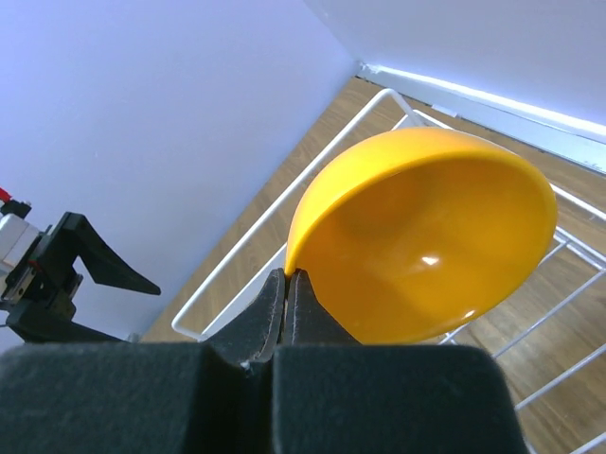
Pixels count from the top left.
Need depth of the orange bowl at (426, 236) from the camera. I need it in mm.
Roughly 184 mm from the viewpoint.
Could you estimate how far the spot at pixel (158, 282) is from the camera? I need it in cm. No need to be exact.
Somewhere near 78 cm.
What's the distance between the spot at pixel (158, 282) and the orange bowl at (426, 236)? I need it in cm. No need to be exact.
Looks like 71 cm.
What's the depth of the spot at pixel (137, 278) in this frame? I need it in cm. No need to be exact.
Roughly 41 cm.
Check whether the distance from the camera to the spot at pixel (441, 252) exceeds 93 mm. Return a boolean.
true
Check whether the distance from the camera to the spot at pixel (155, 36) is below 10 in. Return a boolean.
false
